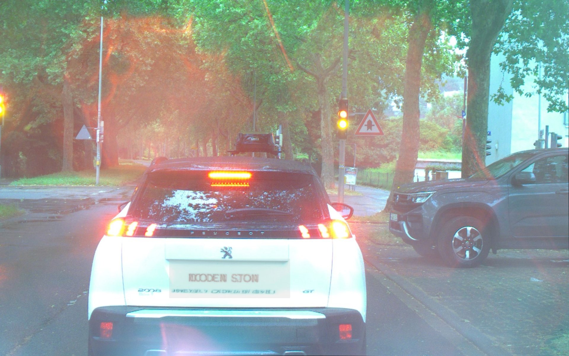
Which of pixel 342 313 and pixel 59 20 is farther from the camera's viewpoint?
pixel 59 20

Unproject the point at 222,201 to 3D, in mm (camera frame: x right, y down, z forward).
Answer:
(-355, 157, 6000)

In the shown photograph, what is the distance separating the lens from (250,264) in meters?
5.94

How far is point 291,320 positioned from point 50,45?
169 feet

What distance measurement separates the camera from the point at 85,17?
5823cm

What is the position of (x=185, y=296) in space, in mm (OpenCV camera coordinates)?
(-569, 711, 5956)

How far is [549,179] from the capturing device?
16752 mm

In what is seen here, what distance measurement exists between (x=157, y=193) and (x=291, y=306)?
1052 millimetres

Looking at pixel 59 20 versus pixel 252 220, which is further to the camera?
pixel 59 20

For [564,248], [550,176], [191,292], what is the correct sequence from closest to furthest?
1. [191,292]
2. [564,248]
3. [550,176]

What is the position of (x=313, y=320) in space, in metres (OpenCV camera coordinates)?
(0.18, 0.85, 5.96)

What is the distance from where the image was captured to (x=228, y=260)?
594 cm

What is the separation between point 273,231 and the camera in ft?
19.6

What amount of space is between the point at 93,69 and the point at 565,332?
195 ft

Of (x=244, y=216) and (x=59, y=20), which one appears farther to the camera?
(x=59, y=20)

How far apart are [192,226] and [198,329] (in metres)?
0.60

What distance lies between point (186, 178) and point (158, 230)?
0.39 meters

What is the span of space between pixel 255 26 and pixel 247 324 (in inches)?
1600

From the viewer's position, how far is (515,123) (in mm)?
53608

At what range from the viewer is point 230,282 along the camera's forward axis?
601 cm

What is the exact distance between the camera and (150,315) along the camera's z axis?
6.05 meters

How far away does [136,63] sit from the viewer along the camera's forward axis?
2278 inches

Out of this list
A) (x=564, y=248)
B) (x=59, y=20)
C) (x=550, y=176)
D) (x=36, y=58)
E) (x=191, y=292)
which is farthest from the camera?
(x=59, y=20)
